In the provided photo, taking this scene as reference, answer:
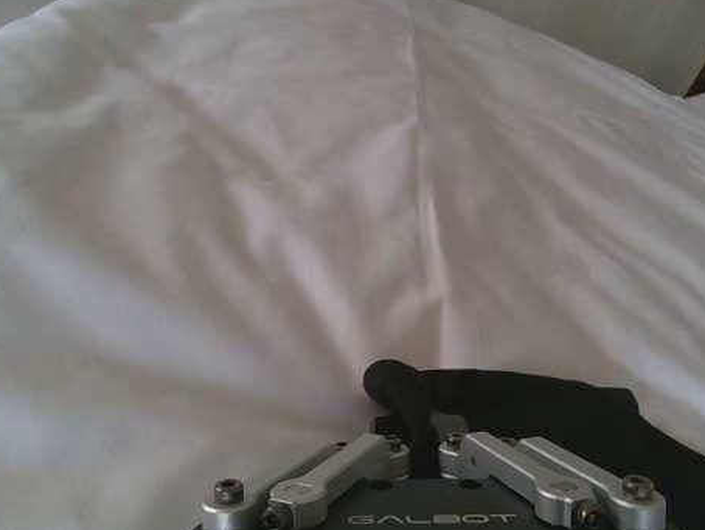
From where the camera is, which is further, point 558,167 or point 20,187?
point 558,167

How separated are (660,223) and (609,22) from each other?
2975 mm

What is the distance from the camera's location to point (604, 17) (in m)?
3.00

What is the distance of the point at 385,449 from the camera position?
167 mm

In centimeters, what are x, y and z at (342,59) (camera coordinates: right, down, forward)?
(-0.8, -17.8, 53.9)

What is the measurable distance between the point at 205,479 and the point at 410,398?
0.07 m

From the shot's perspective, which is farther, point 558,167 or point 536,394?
point 558,167

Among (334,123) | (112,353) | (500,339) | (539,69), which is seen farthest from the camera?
(539,69)

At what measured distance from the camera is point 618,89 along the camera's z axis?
92.5cm

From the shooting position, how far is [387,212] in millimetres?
336

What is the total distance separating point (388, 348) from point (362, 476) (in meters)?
0.09

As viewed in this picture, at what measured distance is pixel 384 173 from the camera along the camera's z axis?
1.234ft

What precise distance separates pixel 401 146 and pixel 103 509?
1.010 feet

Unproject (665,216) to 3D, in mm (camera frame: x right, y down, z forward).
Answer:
(259, -40, 496)

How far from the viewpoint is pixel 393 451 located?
0.559 ft

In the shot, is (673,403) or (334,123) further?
(334,123)

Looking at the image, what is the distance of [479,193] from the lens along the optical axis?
0.40 m

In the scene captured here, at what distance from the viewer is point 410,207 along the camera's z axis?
346 millimetres

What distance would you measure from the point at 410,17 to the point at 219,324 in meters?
0.68

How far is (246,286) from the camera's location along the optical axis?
0.806 ft

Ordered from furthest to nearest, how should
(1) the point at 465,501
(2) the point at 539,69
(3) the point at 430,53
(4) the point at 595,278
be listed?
(2) the point at 539,69 → (3) the point at 430,53 → (4) the point at 595,278 → (1) the point at 465,501

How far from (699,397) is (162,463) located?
0.25 meters

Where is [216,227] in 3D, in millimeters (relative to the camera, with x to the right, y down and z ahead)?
(-60, -16, 277)
